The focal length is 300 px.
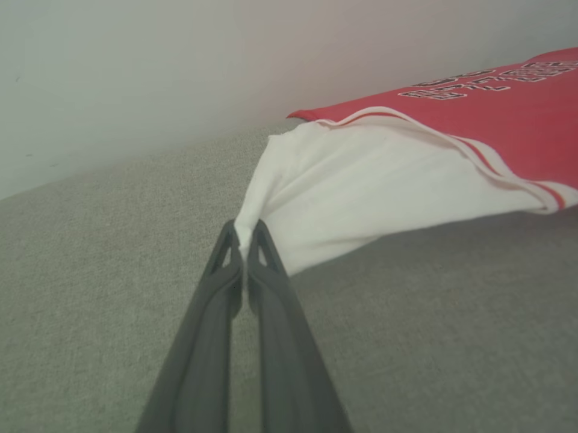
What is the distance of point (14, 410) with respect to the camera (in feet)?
0.445

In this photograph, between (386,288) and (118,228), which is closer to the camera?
(386,288)

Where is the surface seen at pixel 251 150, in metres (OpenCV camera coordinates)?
(-0.035, -0.062, 0.270)

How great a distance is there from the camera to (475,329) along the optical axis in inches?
5.80

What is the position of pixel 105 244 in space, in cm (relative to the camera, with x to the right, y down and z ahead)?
(-13.7, 2.1, 20.6)

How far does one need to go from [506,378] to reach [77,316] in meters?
0.225

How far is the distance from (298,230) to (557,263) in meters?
0.141

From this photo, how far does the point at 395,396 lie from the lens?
0.132m

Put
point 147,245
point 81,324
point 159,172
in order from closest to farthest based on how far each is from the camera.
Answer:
point 81,324, point 147,245, point 159,172

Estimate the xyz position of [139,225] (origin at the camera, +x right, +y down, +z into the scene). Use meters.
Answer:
(-0.114, 0.007, 0.215)

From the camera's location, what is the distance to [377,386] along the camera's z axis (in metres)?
0.135

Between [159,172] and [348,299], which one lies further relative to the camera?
[159,172]

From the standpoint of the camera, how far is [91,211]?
0.774ft

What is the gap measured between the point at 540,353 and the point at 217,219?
188 mm

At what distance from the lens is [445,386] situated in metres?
0.133

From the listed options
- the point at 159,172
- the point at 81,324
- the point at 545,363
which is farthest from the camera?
the point at 159,172

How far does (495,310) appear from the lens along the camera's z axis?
0.501 feet

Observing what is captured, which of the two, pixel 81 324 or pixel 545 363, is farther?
pixel 81 324

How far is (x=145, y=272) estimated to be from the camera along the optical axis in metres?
0.184

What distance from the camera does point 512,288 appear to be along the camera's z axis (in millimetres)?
159

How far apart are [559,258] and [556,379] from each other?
6.7 centimetres

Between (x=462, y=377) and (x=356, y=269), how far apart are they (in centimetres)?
6.6

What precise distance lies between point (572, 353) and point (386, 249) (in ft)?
0.296
